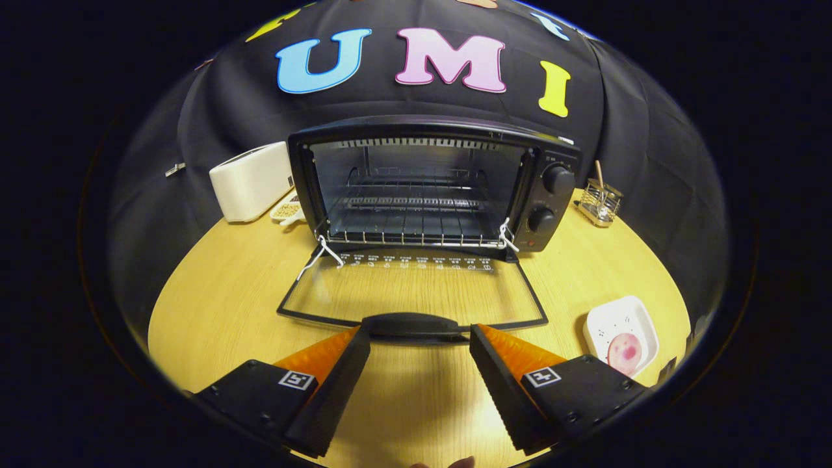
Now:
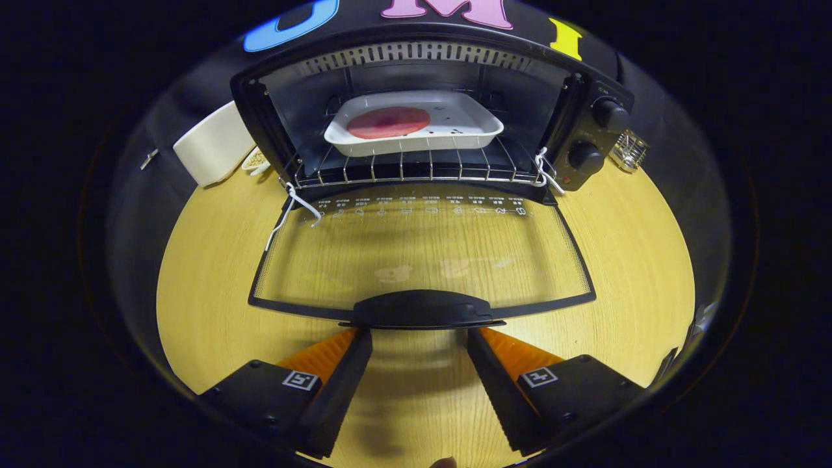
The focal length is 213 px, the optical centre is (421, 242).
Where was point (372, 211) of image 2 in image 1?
[380, 264]
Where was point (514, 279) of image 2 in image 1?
[484, 318]
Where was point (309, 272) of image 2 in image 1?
[326, 304]
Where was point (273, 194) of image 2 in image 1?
[298, 244]
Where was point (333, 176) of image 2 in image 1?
[355, 237]
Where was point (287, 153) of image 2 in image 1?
[321, 213]
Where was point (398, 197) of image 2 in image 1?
[399, 256]
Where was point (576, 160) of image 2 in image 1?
[534, 225]
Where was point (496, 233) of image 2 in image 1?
[472, 286]
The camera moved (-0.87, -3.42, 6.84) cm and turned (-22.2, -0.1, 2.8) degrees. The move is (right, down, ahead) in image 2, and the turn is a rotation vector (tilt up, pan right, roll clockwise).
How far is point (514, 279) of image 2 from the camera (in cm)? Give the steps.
In image 1: (484, 318)
Lens distortion: too large to triangulate
Depth: about 17.8 cm
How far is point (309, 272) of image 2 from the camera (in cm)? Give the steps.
In image 1: (326, 304)
Lens distortion: too large to triangulate
Depth: about 18.4 cm
